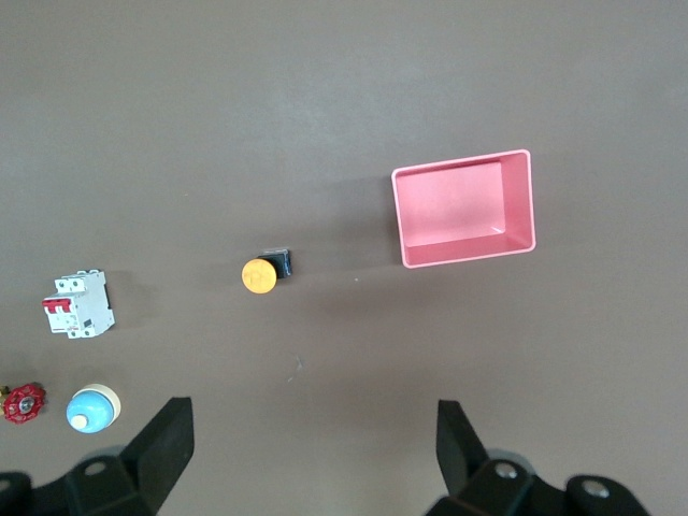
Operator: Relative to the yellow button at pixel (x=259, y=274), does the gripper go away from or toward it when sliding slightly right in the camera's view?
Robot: Away from.
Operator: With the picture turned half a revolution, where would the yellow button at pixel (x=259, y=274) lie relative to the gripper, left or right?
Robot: Right.
